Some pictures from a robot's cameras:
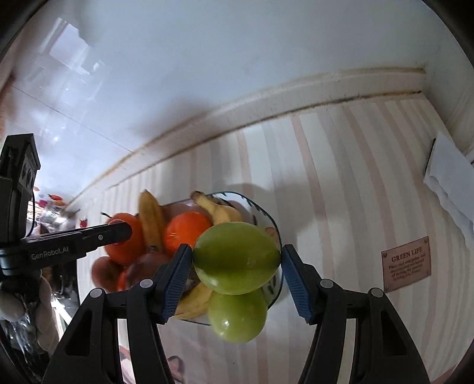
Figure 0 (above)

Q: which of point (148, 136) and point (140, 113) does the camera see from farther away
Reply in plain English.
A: Given point (148, 136) and point (140, 113), the farther one from the lens is point (148, 136).
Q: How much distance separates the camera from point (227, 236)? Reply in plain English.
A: Point (227, 236) lies at roughly 10.8 centimetres from the camera.
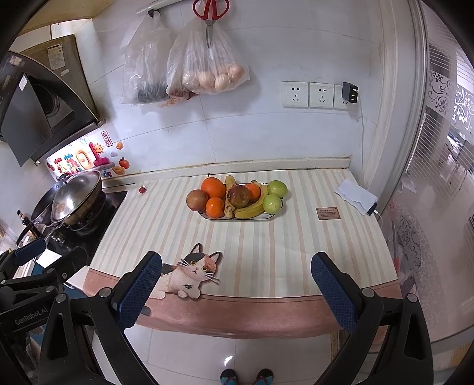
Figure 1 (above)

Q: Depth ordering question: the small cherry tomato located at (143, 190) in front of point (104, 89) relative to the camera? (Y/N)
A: N
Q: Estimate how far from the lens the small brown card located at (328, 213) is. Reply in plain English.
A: In camera coordinates, the small brown card located at (328, 213) has a depth of 51.9 centimetres.
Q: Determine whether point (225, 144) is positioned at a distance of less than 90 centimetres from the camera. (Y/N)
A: Y
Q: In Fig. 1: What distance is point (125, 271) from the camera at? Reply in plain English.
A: Measured from the camera, point (125, 271) is 46.6 centimetres away.
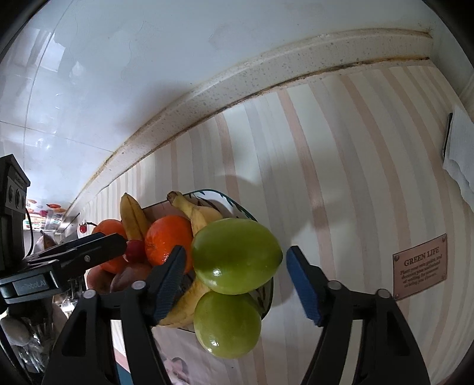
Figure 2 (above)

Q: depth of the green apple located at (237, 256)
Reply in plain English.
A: The camera is separated from the green apple located at (237, 256) by 10.1 centimetres.
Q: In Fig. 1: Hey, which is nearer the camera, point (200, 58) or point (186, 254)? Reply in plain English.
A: Comparing point (200, 58) and point (186, 254), the smaller distance from the camera belongs to point (200, 58).
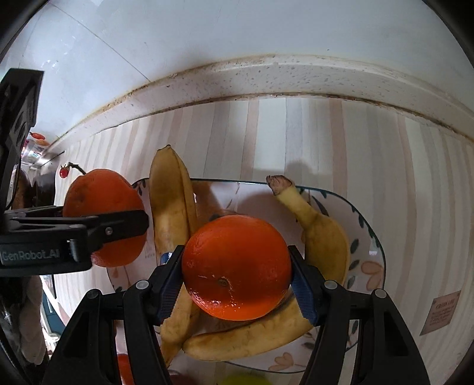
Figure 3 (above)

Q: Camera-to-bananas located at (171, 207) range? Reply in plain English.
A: The camera is separated from the bananas located at (171, 207) by 12.2 centimetres.
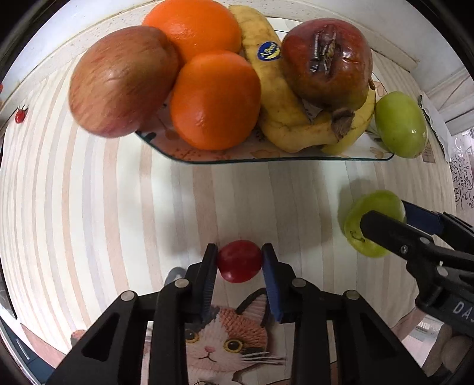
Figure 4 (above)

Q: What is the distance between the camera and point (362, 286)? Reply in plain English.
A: The distance from the camera to point (362, 286) comes out to 13.6 centimetres.
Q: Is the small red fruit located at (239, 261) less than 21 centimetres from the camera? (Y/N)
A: Y
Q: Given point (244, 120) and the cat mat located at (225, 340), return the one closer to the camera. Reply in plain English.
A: Measured from the camera, the closer of point (244, 120) and the cat mat located at (225, 340) is point (244, 120).
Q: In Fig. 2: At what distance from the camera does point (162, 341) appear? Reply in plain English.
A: Seen from the camera, point (162, 341) lies at a depth of 22.6 centimetres.
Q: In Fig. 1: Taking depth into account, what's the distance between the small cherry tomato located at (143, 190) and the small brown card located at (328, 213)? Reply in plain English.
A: The 3D distance between the small cherry tomato located at (143, 190) and the small brown card located at (328, 213) comes to 72.9 centimetres.
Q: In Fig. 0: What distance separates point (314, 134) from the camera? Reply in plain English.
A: Point (314, 134) has a depth from the camera of 21.2 centimetres.
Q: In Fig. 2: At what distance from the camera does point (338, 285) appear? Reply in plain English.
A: The depth at point (338, 285) is 6.6 centimetres.
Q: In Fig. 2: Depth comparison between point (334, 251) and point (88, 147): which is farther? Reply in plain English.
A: Of the pair point (334, 251) and point (88, 147), the one farther out is point (88, 147).
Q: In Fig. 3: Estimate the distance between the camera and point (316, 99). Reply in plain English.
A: The camera is separated from point (316, 99) by 15.3 centimetres.
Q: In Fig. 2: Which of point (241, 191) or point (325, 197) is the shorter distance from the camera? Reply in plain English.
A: Depth-wise, of point (241, 191) and point (325, 197), the nearer is point (325, 197).
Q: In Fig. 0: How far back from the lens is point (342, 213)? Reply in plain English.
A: Along the camera's viewing axis, point (342, 213) is 17.6 centimetres out.
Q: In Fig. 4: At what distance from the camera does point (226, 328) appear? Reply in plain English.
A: Relative to the camera, point (226, 328) sits at a depth of 12.2 centimetres.
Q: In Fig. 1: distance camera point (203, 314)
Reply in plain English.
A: From the lens, point (203, 314) is about 36.4 centimetres away.
